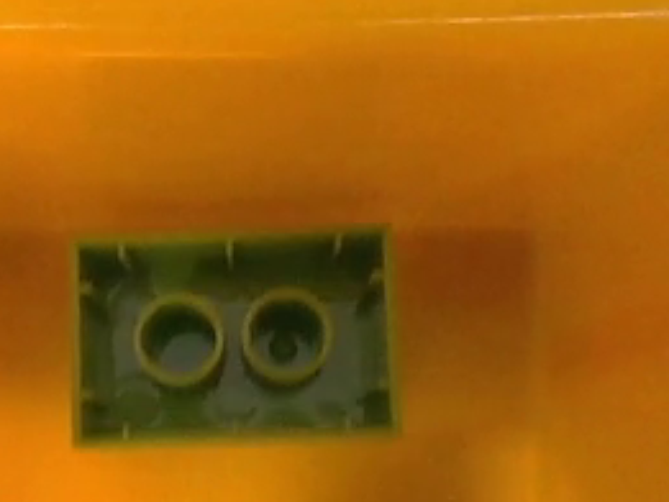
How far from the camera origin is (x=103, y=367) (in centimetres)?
13.7

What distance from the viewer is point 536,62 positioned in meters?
0.114

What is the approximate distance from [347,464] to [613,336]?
0.048 m

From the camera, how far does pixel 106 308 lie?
5.49 inches

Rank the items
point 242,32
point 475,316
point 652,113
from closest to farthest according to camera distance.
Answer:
1. point 242,32
2. point 652,113
3. point 475,316

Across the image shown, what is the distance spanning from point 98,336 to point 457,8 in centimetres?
6.5

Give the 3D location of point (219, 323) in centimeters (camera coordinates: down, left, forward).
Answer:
(1.0, 1.6, 13.5)

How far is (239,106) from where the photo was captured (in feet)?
0.392

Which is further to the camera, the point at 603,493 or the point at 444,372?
the point at 444,372

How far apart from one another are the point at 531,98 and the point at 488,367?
0.194ft

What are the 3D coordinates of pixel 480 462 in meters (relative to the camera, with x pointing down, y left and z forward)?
(0.035, -0.024, 0.166)

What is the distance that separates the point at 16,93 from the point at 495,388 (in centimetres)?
9.2

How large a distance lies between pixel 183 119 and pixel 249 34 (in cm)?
2.1

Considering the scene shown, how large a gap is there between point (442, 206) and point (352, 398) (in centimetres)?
3.6

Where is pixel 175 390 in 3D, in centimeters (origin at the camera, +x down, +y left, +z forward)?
(1.9, 2.2, 13.4)

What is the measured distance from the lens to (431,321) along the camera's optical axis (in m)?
0.170

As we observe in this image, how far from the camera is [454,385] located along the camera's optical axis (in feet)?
0.551

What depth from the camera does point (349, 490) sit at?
16.3cm

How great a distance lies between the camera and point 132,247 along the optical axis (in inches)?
5.40

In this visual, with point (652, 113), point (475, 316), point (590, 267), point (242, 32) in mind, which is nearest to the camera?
point (242, 32)

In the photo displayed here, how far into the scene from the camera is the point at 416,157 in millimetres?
138

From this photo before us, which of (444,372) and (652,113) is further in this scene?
(444,372)
